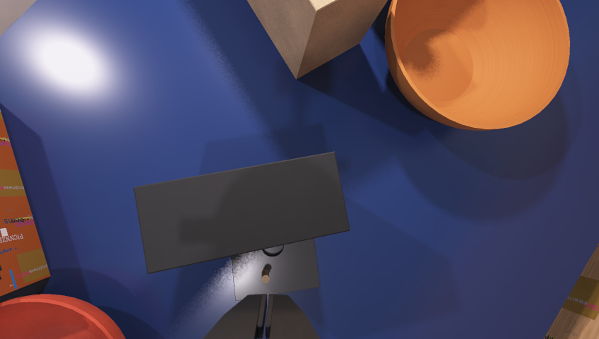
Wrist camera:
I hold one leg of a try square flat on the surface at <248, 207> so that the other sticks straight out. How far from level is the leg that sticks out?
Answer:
about 90 deg
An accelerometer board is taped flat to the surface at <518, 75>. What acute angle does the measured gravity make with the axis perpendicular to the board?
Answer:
about 57 deg
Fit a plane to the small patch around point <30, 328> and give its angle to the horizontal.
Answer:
about 27 deg
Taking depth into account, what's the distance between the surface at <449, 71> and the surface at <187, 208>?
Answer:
about 38 cm
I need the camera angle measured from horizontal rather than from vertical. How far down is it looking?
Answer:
about 82 deg
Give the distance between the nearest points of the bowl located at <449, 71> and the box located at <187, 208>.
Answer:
about 13 cm
